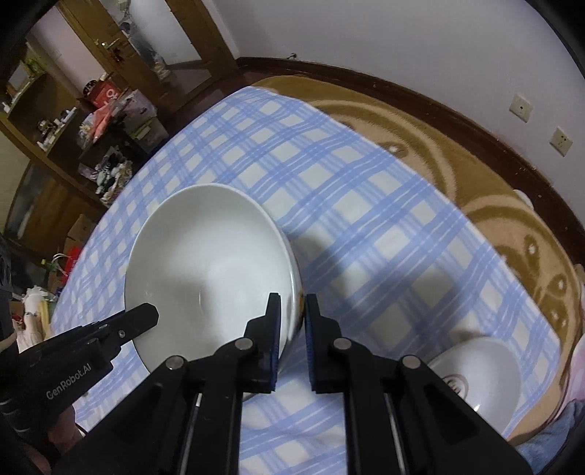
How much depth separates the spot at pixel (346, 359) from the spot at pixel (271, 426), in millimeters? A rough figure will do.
About 85 mm further away.
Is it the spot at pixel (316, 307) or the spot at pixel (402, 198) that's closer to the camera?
The spot at pixel (316, 307) is in front.
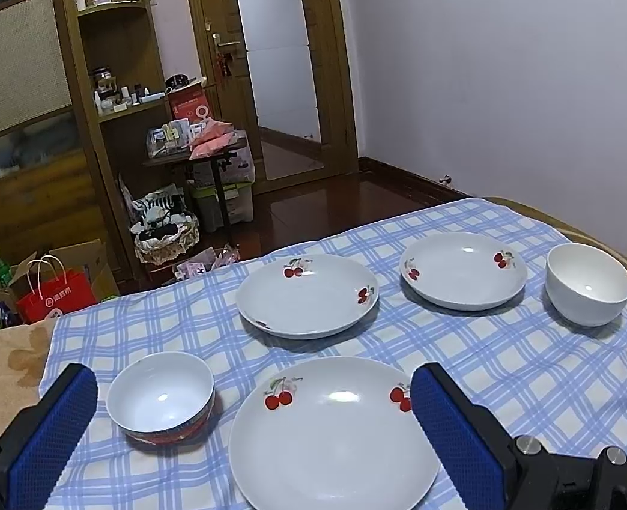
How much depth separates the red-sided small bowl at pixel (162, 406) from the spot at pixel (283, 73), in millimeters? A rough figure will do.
About 1695 mm further away.
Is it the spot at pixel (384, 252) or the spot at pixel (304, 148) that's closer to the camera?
The spot at pixel (384, 252) is in front.
